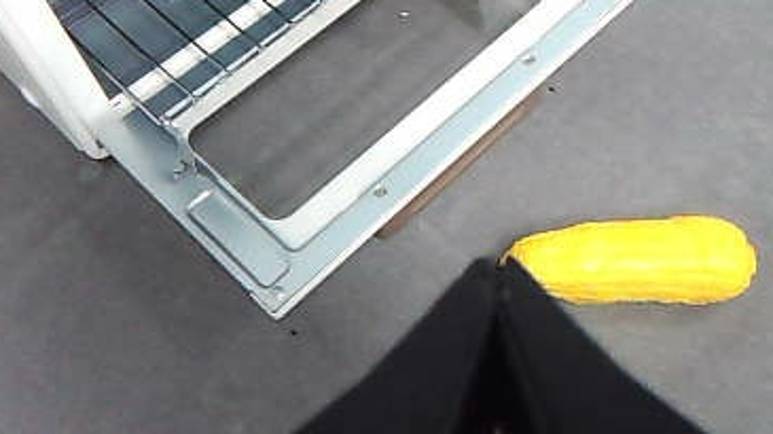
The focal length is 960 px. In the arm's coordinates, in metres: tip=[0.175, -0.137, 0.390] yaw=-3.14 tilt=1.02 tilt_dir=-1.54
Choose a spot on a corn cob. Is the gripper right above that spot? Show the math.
Corn cob: pixel (632, 261)
Where the gripper would land: below the image
Error right in the image ≈ 0.053 m
Error up in the image ≈ 0.185 m
Image right, in the arm's axes = (cos(yaw), sin(yaw)) = (cos(-3.14), sin(-3.14)) = (-1.000, -0.002)
Image up, in the arm's axes = (-sin(yaw), cos(yaw)) = (0.002, -1.000)
Move = error right · image right + error up · image up = 0.053 · (-1.000, -0.002) + 0.185 · (0.002, -1.000) = (-0.053, -0.185) m
Goal = tip + move = (0.175, -0.137) + (-0.053, -0.185) = (0.122, -0.322) m
Distance to move = √((-0.053)² + (-0.185)²) = 0.192 m
Lined up (within 0.02 m)? 0.192 ≥ 0.02, so no
